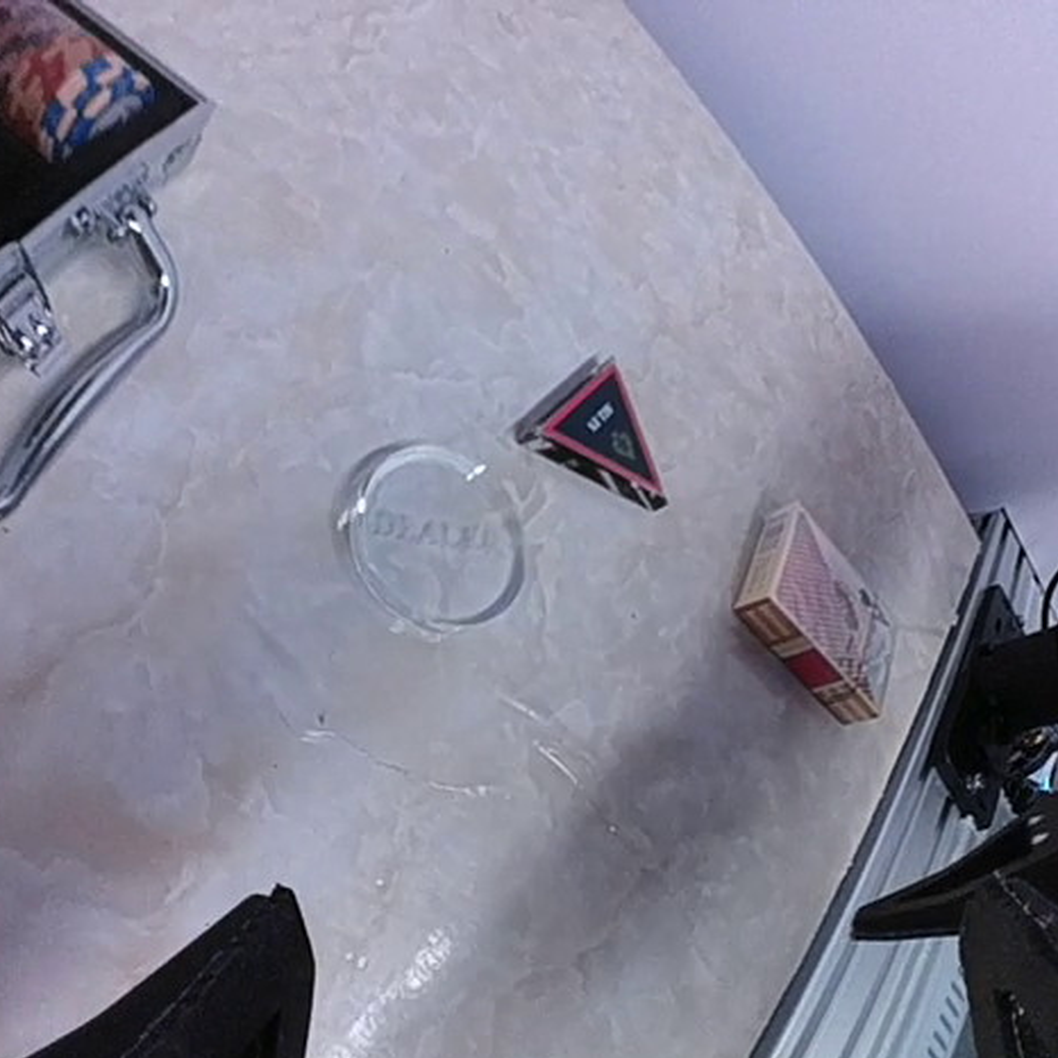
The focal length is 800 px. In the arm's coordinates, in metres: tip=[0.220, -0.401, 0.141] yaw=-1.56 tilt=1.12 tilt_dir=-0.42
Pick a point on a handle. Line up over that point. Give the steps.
Handle: at (105, 364)
Where the gripper would land: (300, 929)
Gap right in the picture ≈ -0.088 m
Gap up in the picture ≈ 0.135 m
Picture right, in the arm's axes = (cos(yaw), sin(yaw)) = (cos(-1.56), sin(-1.56)) = (0.011, -1.000)
Picture up, in the arm's axes = (-sin(yaw), cos(yaw)) = (1.000, 0.011)
Move = gap right × picture right + gap up × picture up = -0.088 × (0.011, -1.000) + 0.135 × (1.000, 0.011) = (0.134, 0.089) m
Target = tip + move = (0.220, -0.401) + (0.134, 0.089) = (0.354, -0.312) m
Distance to move = √(0.134² + 0.089²) = 0.161 m
Lined up already (within 0.02 m)? 0.161 ≥ 0.02, so no
